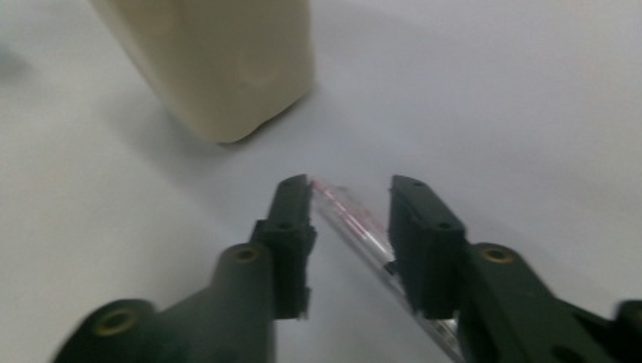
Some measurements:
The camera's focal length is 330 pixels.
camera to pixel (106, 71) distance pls approximately 22.8 cm
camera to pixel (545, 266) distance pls approximately 13.3 cm
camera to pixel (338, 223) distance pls approximately 14.8 cm
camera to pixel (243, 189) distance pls approximately 16.6 cm
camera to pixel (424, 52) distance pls approximately 20.9 cm
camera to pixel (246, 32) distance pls approximately 13.3 cm
